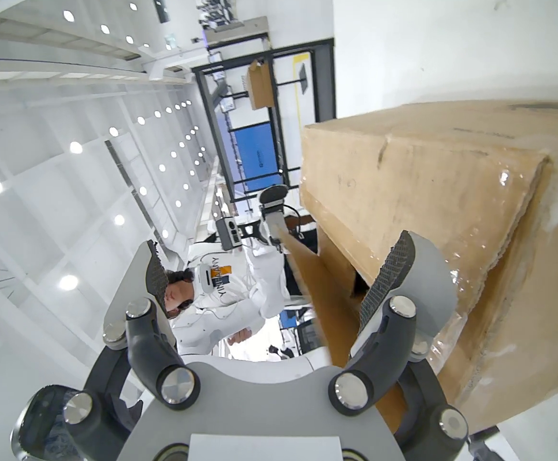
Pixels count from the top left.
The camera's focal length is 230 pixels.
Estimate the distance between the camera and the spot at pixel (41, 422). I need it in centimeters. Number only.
42.3
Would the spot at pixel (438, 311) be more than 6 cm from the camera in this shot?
yes
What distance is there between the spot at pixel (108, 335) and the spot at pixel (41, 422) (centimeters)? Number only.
69.4
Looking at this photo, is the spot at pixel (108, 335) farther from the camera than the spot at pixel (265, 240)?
no
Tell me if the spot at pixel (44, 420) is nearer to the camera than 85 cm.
yes
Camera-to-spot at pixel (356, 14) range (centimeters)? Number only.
36.7
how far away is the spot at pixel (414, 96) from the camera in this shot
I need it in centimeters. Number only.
30.7
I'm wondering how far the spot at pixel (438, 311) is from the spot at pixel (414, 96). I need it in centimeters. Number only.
33.8
